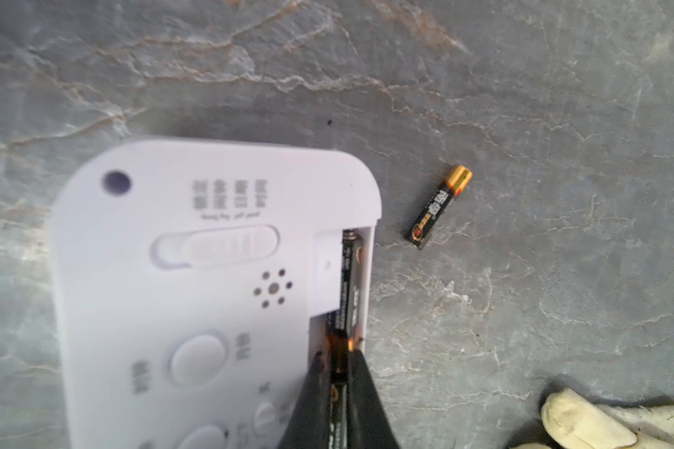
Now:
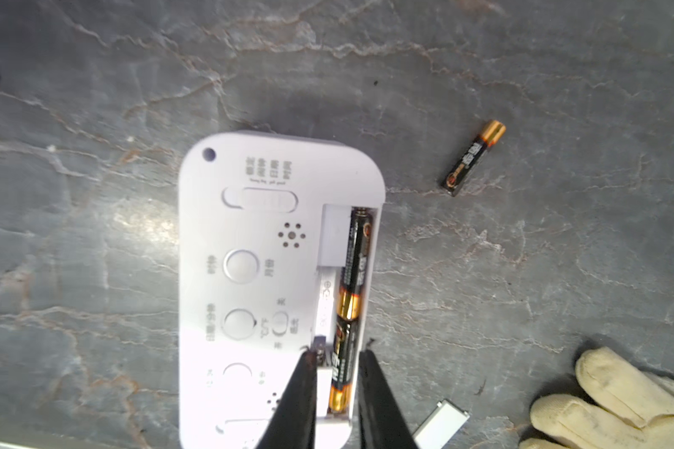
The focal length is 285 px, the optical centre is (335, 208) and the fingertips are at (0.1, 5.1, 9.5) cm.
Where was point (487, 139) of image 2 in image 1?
[454, 186]
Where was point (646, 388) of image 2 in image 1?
[605, 426]
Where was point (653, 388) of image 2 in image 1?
[610, 425]
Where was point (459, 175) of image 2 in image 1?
[426, 226]
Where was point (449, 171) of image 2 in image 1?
[414, 221]
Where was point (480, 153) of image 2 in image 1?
[447, 202]
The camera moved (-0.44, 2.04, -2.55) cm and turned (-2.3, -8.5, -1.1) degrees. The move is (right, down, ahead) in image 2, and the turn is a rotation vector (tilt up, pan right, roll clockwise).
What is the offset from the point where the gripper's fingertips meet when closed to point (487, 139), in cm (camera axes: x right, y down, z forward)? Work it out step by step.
In image 1: (454, 186)
Lens distortion: small, but non-square pixels can throw off triangulation
Depth ≈ 15.2 cm
Right of the camera ≈ 8.1 cm
Down from the camera ≈ -3.4 cm
Offset = (right, down, depth) - fingertips = (8.1, -3.4, 15.2) - (0.1, 5.1, 9.5) = (8.0, -8.5, 5.7) cm
Would the fingertips close on that exact spot? no
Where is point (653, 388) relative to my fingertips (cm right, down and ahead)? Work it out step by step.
In image 1: (610, 425)
Lens distortion: small
Without the rotation = (610, 425) rotated by (2.3, 8.5, 1.1) degrees = (689, 449)
Parallax in y = 449 - 388 = 61 px
Pixels from centre = 449 - 208 = 241 px
Depth = (focal length × move down - pixels from centre × move ahead) / parallax = (285 × 2.04 - 241 × (-2.55)) / 61 = (581.4 - (-614.55)) / 61 = 1195.95 / 61 = 19.6 cm
Right of the camera ≈ 21.9 cm
Down from the camera ≈ 11.6 cm
Offset = (right, down, depth) - fingertips = (21.9, 11.6, 19.6) - (0.1, 5.1, 9.5) = (21.8, 6.5, 10.1) cm
Would the fingertips close on that exact spot? no
